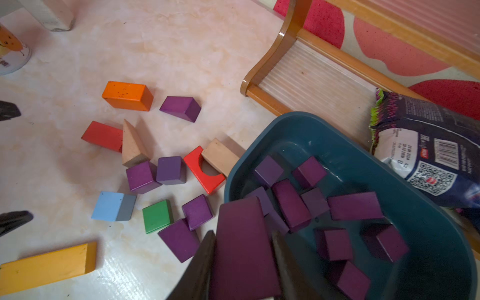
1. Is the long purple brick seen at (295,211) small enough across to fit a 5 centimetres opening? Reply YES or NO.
YES
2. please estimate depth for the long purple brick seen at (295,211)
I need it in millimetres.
216 millimetres
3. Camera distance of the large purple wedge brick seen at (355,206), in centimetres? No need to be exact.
21 centimetres
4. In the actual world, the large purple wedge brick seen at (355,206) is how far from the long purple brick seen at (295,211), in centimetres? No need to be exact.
8 centimetres
